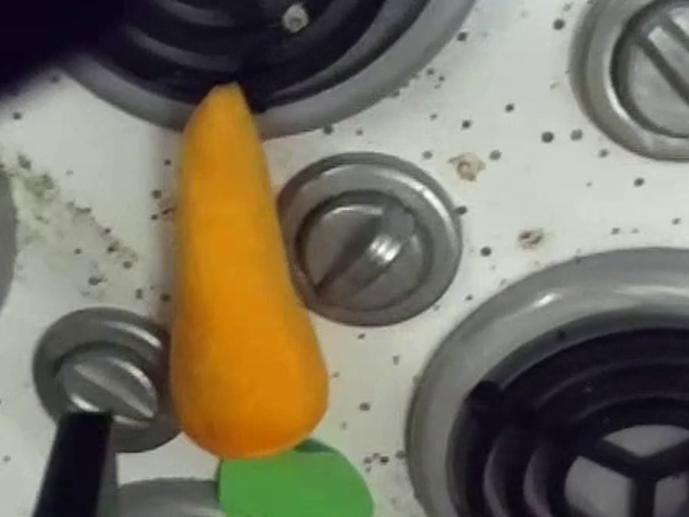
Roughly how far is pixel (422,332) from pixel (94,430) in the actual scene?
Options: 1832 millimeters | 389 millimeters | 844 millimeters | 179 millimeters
179 millimeters
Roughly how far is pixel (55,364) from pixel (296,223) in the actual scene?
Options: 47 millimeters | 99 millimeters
99 millimeters
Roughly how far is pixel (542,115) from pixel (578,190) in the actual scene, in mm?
22 millimeters
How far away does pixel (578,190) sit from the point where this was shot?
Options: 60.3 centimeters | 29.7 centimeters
29.7 centimeters
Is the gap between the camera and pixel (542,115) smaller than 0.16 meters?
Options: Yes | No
No
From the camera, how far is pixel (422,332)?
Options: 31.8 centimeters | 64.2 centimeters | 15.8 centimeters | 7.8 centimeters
31.8 centimeters
